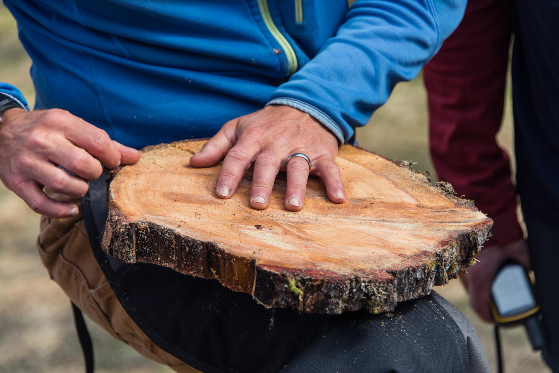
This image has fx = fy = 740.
Q1. Work out how far the jacket cuff near column 312, row 114 is from the camera's viewpoint.
A1. 88.9 centimetres

Q2. closer one? the spot at column 389, row 192 / the cut wood slab
A2. the cut wood slab

Q3. If you measured from the camera, how much farther would the spot at column 135, row 170 be than the spot at column 321, row 292?
A3. 16.9 centimetres

Q4. What is the Euclidean distance between the cut wood slab near column 298, row 244 and the jacket cuff near column 312, row 114?
A4. 21.1 centimetres

Q5. please estimate depth for the spot at column 93, row 195
A5. 90.2 centimetres

Q6. how far is the spot at column 135, row 170 from the spot at column 389, row 192 in real life
A6. 29.6 centimetres

